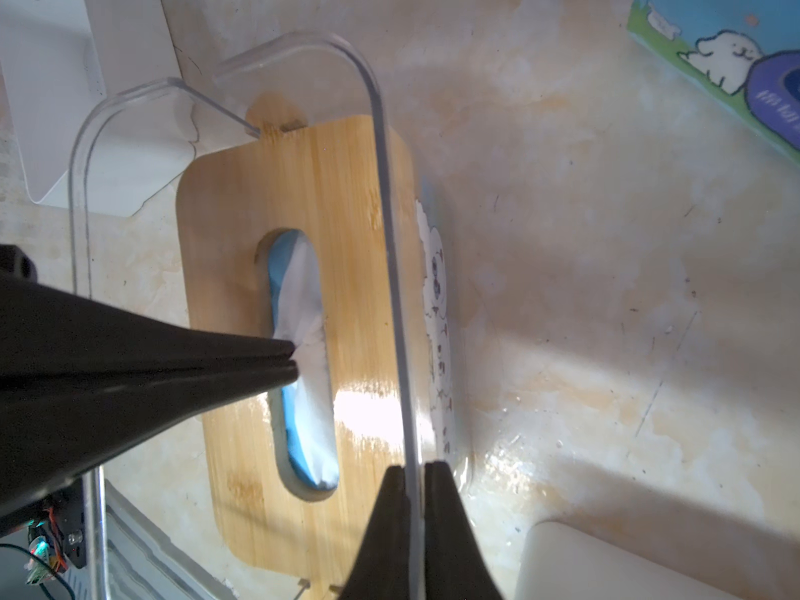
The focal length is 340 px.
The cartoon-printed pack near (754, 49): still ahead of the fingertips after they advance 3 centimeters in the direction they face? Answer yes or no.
Yes
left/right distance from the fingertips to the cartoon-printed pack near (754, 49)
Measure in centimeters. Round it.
It comes to 10 centimeters to the right.
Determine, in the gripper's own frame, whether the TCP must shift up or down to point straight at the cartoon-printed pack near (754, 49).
The gripper should go up.
